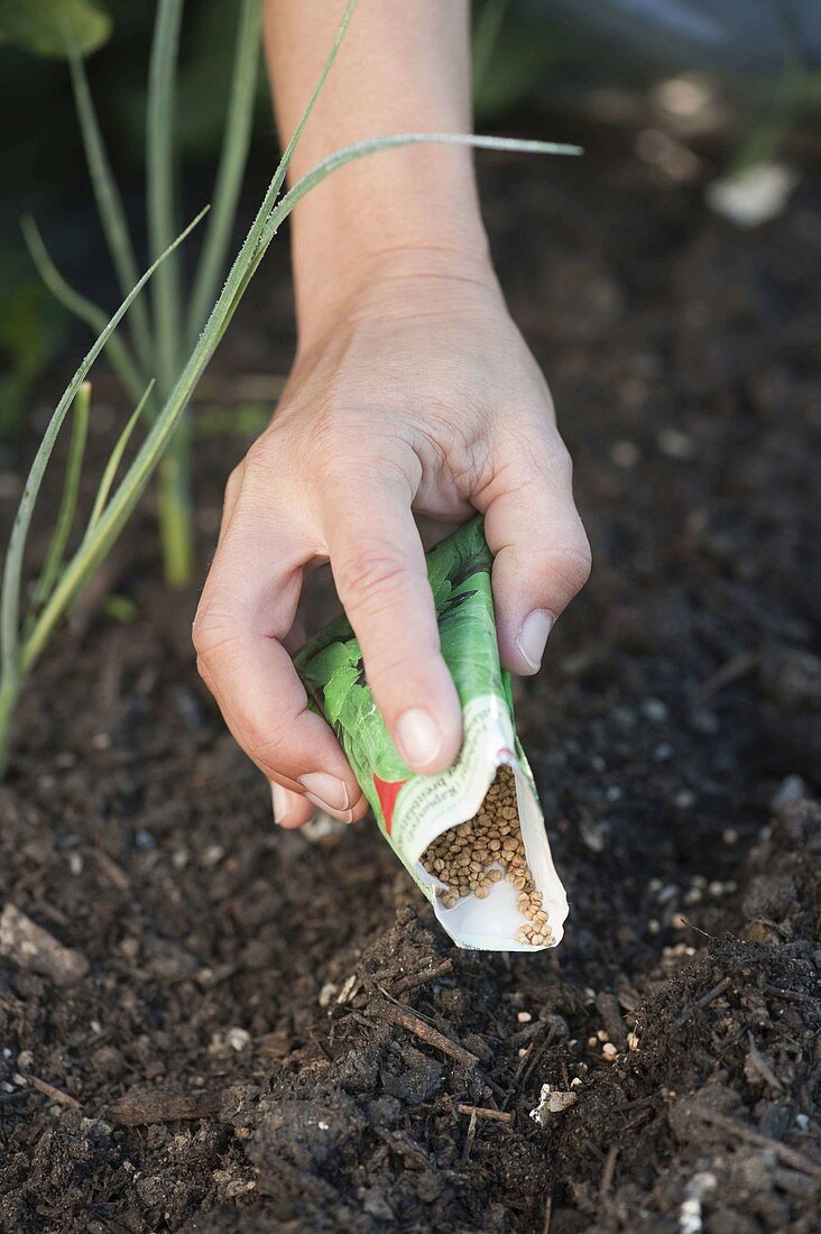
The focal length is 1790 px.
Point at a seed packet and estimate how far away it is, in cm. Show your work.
Pixel: (467, 800)
Opposite edges: (430, 552), (504, 948)
Apparent span = √((504 − 430)² + (948 − 552)²) = 403 px
Physical span ≈ 9.3 cm
Depth = focal length × physical span ÷ apparent span = 1790 × 9.3 ÷ 403 = 41.3 cm
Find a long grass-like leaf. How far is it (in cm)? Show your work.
Pixel: (363, 153)
Opposite edges: (237, 286), (578, 146)
Apparent span = √((578 − 237)² + (286 − 146)²) = 369 px
Physical span ≈ 8.1 cm
Depth = focal length × physical span ÷ apparent span = 1790 × 8.1 ÷ 369 = 39.3 cm
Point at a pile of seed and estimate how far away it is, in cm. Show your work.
Pixel: (489, 858)
Opposite edges: (474, 815), (519, 941)
Apparent span = √((519 − 474)² + (941 − 815)²) = 134 px
Physical span ≈ 3.2 cm
Depth = focal length × physical span ÷ apparent span = 1790 × 3.2 ÷ 134 = 42.7 cm
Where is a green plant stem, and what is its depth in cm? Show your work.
Pixel: (109, 209)
Opposite edges: (72, 51), (148, 371)
Apparent span = √((148 − 72)² + (371 − 51)²) = 329 px
Physical span ≈ 9.6 cm
Depth = focal length × physical span ÷ apparent span = 1790 × 9.6 ÷ 329 = 52.2 cm
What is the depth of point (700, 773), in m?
0.552
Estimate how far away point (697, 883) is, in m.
0.506
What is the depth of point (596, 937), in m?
0.481
